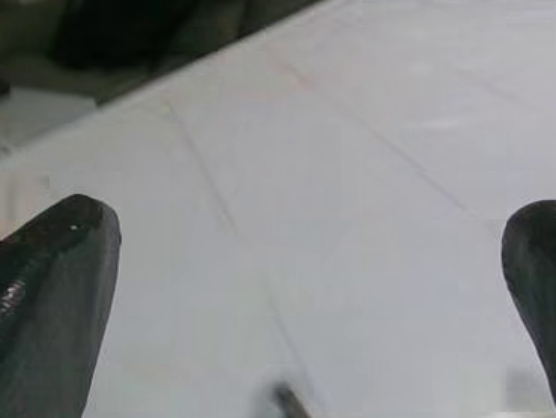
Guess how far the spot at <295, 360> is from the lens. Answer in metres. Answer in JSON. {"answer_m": 0.221}
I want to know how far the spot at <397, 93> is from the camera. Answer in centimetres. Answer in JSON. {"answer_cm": 45.4}
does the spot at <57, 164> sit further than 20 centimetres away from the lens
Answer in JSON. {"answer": true}
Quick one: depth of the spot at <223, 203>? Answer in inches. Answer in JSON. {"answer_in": 12.9}
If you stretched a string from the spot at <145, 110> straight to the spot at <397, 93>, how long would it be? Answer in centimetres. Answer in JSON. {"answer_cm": 19.1}
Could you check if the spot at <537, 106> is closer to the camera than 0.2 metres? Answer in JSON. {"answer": false}
